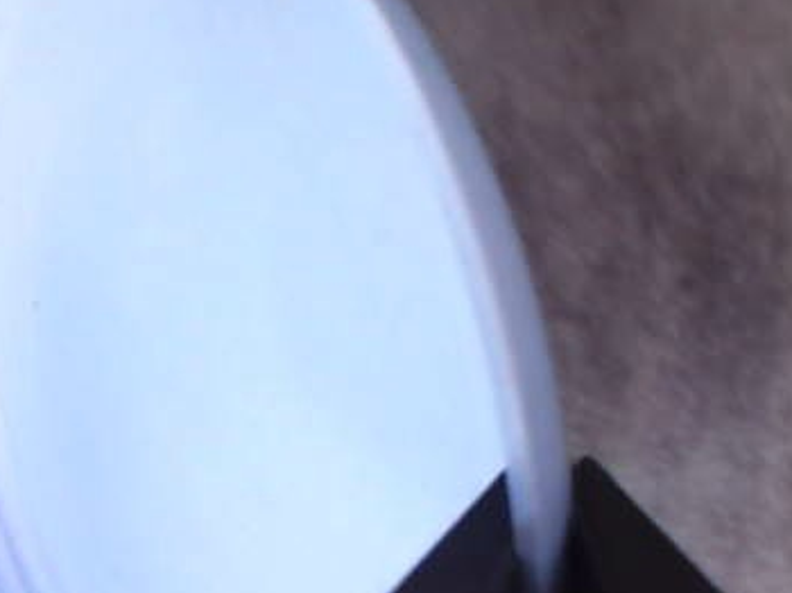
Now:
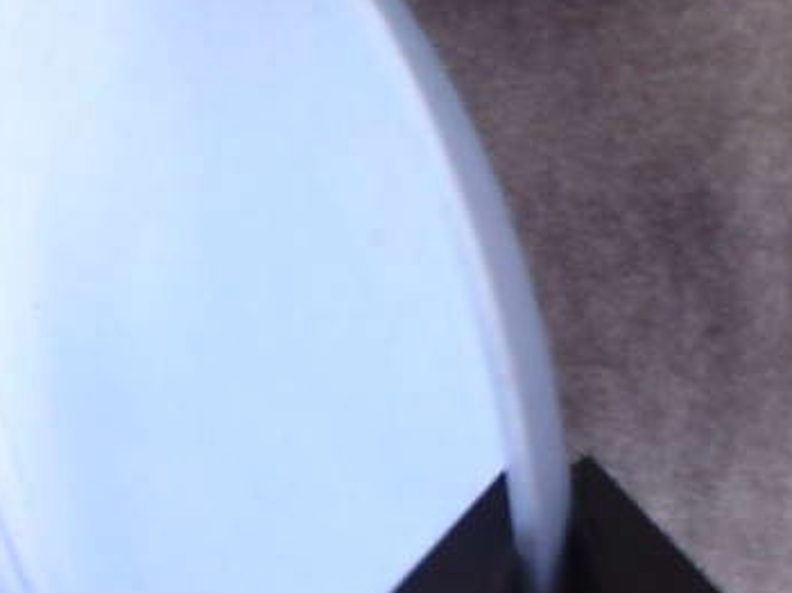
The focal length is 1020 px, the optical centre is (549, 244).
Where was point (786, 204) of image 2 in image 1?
[772, 139]
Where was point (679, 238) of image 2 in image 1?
[650, 175]
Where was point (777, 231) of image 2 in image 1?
[760, 170]
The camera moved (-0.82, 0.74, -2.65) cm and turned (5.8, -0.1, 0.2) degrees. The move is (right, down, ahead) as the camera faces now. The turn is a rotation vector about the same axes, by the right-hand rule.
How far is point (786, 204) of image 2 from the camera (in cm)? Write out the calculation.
Same point in image 1: (772, 139)
Lens distortion: small
With the camera's turn undone = (772, 139) rotated by (-5.8, 0.1, -0.2) degrees = (772, 242)
Disparity in y = 242 - 204 = 38 px
Pixels from centre = 242 - 244 = -2 px
Depth = (focal length × move down - pixels from centre × move ahead) / disparity = (1020 × 0.74 - (-2) × (-2.65)) / 38 = (754.8 - 5.3) / 38 = 749.5 / 38 = 19.7 cm
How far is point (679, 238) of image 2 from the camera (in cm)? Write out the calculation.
Same point in image 1: (650, 175)
Lens distortion: small
With the camera's turn undone = (650, 175) rotated by (-5.8, 0.1, -0.2) degrees = (652, 278)
Disparity in y = 278 - 238 = 40 px
Pixels from centre = 278 - 244 = 34 px
Depth = (focal length × move down - pixels from centre × move ahead) / disparity = (1020 × 0.74 - 34 × (-2.65)) / 40 = (754.8 - (-90.1)) / 40 = 844.9 / 40 = 21.1 cm
